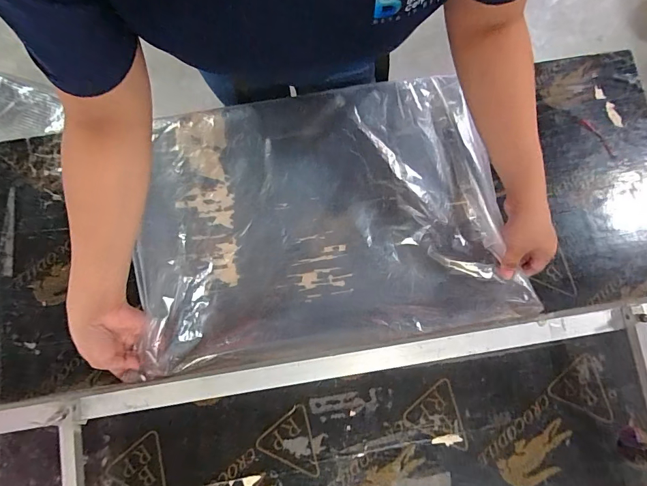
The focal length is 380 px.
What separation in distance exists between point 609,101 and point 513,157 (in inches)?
11.37

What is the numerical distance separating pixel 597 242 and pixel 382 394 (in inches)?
14.86

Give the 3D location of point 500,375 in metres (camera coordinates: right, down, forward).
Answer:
(0.240, 0.178, 0.527)

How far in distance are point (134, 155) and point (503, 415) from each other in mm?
550

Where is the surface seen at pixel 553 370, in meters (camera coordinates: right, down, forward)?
(0.314, 0.173, 0.529)

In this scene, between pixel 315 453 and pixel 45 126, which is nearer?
pixel 315 453

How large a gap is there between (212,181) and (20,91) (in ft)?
4.455

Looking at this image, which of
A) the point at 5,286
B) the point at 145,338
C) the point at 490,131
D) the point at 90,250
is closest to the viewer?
the point at 90,250

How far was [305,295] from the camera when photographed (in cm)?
54.0

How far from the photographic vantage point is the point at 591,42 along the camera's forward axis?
142.5 centimetres

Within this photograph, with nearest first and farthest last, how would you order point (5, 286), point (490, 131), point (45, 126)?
point (490, 131), point (5, 286), point (45, 126)

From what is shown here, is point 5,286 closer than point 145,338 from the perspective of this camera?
No

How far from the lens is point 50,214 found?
1.846 feet

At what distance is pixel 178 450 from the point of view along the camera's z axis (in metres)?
0.517

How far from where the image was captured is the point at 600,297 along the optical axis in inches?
21.05

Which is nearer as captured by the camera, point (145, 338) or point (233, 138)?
point (145, 338)

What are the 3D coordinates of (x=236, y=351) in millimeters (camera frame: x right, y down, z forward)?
(-113, 140, 505)

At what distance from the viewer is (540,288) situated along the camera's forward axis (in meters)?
0.550

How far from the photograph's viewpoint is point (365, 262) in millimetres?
544

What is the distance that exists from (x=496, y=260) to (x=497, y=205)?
77 mm

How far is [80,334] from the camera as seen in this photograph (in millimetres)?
426

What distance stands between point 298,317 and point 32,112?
147.0cm

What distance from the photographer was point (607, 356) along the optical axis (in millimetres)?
521
